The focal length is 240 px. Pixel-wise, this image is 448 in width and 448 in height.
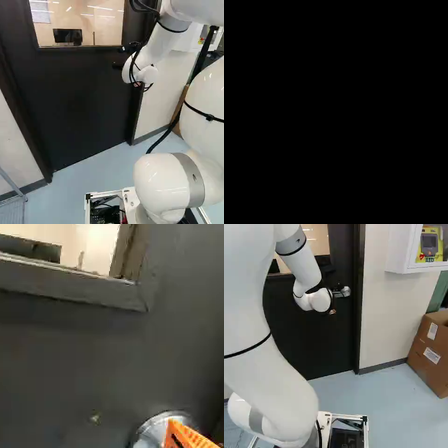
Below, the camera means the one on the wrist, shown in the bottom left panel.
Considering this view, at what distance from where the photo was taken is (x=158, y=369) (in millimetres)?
248

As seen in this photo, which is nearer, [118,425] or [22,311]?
[22,311]

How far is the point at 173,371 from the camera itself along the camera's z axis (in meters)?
0.26

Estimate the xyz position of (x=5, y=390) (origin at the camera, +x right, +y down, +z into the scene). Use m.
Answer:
(-0.093, 0.047, 0.197)

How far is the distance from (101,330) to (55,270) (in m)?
0.06

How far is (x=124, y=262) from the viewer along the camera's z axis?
0.692 feet

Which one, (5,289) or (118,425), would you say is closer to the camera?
(5,289)

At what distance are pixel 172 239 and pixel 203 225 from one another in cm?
2.9

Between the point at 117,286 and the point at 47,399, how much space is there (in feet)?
0.38

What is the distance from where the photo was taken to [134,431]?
26.3 cm

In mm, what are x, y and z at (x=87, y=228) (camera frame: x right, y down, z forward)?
(-20, -82, 202)

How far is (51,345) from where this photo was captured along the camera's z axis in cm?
20.1

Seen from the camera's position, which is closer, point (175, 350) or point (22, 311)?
point (22, 311)

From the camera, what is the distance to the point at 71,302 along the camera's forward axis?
7.78 inches

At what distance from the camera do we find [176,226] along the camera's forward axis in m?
0.21

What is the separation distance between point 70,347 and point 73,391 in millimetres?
44

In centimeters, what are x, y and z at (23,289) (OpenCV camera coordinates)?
(-6.4, -3.3, 17.3)

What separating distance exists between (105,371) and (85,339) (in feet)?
0.12

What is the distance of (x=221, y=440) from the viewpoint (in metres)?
0.29

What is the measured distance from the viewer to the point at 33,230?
0.19 meters

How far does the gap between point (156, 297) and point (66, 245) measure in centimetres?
8.6
